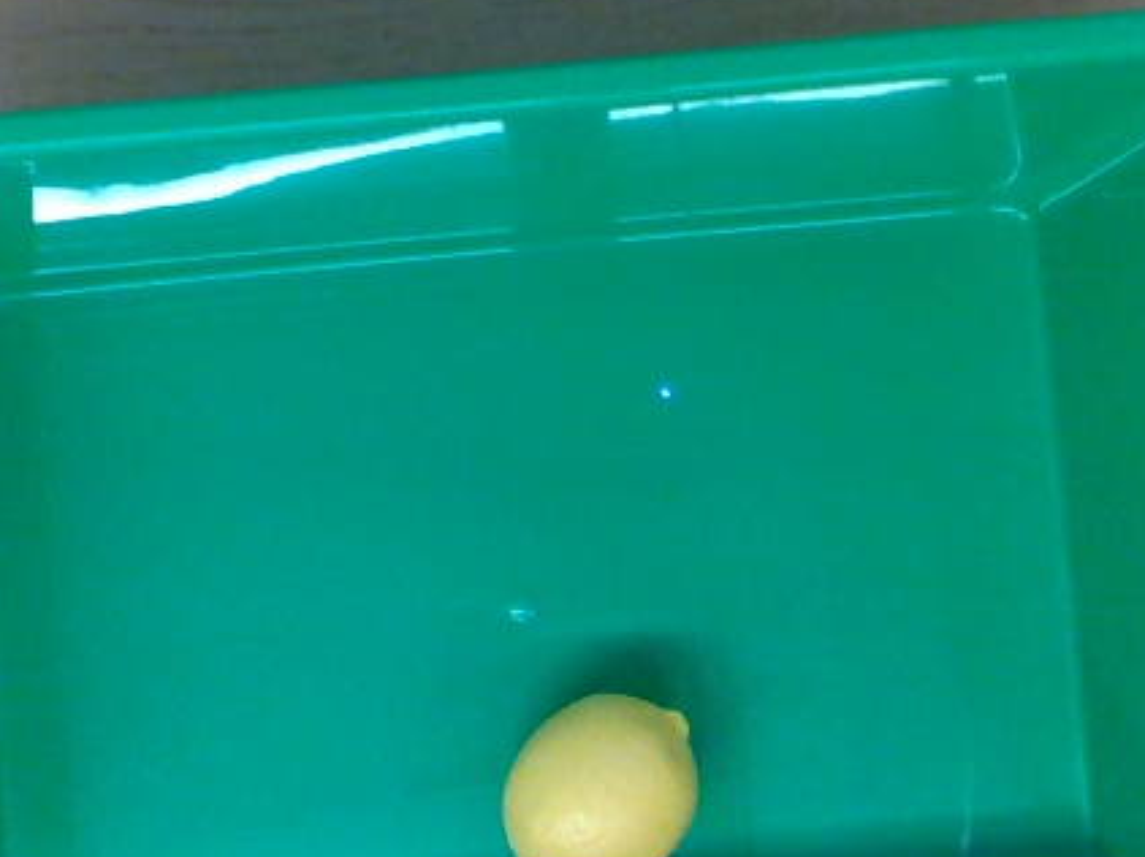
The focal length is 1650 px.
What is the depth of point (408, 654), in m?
0.532
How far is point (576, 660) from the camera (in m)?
0.529
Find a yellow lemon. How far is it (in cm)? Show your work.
Position in the image: (606, 782)
Endpoints: (506, 795), (695, 795)
Span in pixels = 695 - 506 = 189 px
Actual span: about 5.6 cm
Depth = focal length * actual span / span in pixels = 1650 * 5.6 / 189 = 48.9 cm
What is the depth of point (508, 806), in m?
0.496
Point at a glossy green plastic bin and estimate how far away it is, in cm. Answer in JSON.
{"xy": [166, 484], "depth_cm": 53.4}
